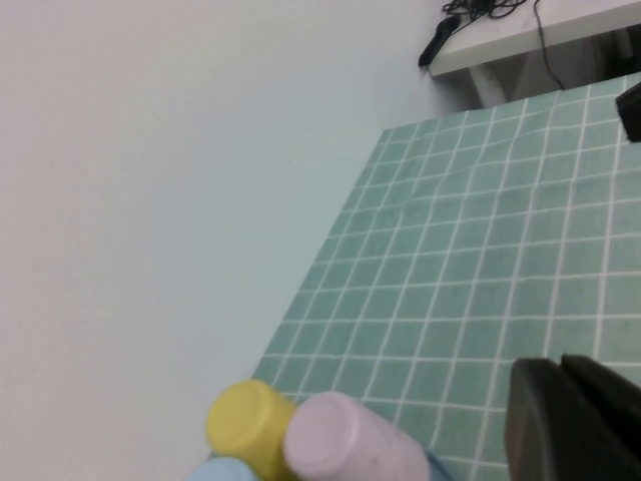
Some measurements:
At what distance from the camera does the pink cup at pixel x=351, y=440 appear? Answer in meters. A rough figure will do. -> 0.37
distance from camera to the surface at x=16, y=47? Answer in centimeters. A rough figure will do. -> 48
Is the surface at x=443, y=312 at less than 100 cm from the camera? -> Yep
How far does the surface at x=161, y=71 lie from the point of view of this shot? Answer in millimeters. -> 601
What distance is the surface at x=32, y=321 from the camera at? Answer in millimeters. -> 479
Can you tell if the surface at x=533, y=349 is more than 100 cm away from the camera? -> Nope
